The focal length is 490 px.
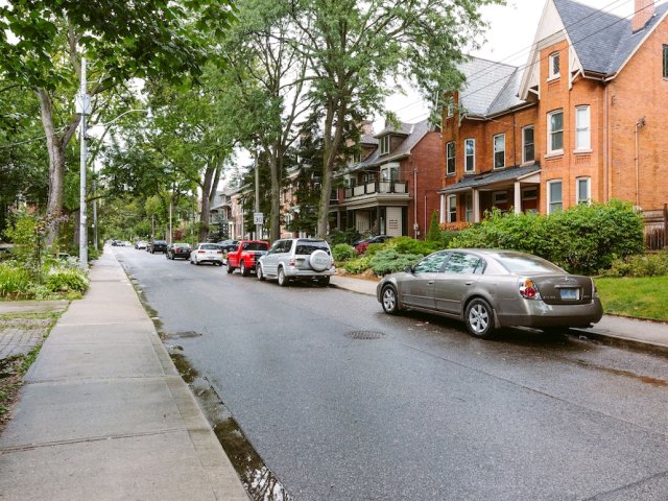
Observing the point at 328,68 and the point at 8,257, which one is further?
the point at 328,68

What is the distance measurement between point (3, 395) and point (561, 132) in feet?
78.6

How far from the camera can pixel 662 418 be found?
15.0 ft

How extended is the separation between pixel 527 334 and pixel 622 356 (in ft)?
5.61

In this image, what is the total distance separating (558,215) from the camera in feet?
47.8

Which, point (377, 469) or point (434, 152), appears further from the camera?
point (434, 152)

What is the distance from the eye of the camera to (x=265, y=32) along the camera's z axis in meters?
23.3

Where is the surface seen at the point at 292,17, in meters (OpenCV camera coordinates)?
(-1.88, -10.63, 22.44)

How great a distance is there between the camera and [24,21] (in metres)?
7.09

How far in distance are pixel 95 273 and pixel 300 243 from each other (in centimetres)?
1095

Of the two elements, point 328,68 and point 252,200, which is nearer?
point 328,68

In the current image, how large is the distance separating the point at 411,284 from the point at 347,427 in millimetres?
6106

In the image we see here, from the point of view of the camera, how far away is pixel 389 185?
3712 centimetres

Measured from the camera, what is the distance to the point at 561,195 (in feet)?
75.5

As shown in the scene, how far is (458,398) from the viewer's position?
5154mm

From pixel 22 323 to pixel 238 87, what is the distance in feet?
57.4

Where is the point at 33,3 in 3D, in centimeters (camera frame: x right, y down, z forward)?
(-400, -329, 657)

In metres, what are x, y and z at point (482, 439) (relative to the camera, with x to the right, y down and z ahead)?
(1.23, 1.56, 4.06)

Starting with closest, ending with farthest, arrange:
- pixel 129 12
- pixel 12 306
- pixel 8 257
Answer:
pixel 129 12 < pixel 12 306 < pixel 8 257

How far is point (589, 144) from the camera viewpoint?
72.1 feet

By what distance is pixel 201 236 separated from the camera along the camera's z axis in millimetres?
44276

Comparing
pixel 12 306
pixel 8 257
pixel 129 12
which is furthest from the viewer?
pixel 8 257

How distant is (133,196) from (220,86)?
34.8 ft
